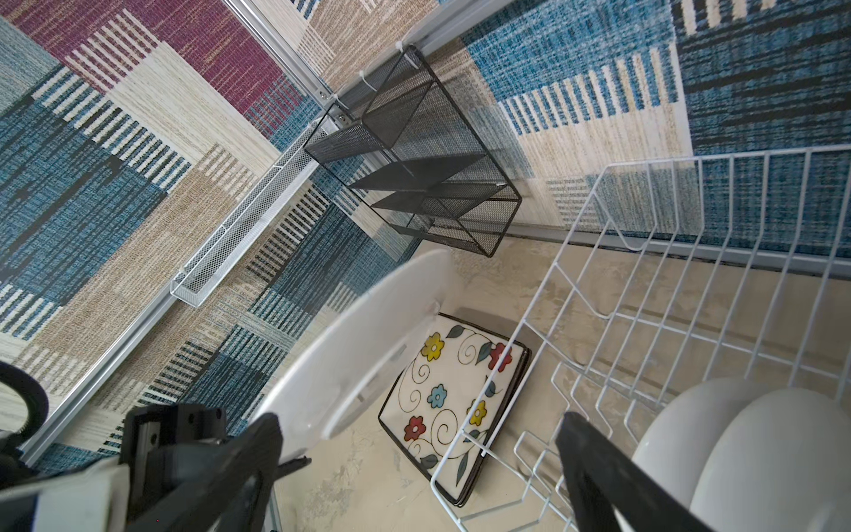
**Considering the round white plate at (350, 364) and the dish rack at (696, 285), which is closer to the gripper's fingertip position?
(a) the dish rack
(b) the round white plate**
(b) the round white plate

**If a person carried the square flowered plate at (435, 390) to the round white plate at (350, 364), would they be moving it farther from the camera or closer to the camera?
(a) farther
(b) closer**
(b) closer

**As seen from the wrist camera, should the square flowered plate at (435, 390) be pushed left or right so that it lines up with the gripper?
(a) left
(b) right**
(a) left

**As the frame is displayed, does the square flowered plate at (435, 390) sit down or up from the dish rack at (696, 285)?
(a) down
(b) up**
(a) down

